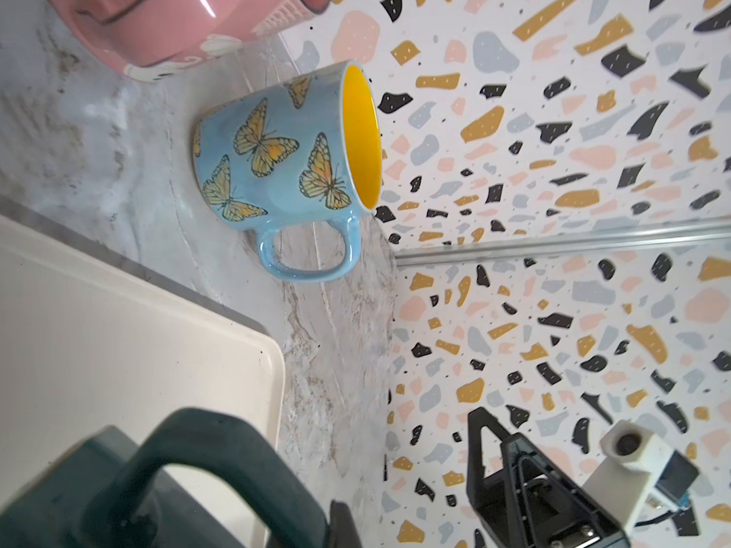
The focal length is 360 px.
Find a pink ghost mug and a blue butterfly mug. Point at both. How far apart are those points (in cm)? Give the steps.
Pink ghost mug: at (151, 28), depth ≈ 12.4 cm
Blue butterfly mug: at (287, 149), depth ≈ 21.9 cm
Difference in the image plane ≈ 3.9 cm
Depth difference = 21.9 - 12.4 = 9.5 cm
Distance = sqrt(difference in the image plane^2 + depth difference^2) = sqrt(3.9^2 + 9.5^2) = 10.3 cm
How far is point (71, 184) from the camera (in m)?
0.182
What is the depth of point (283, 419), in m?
0.367
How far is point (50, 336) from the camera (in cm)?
17.0
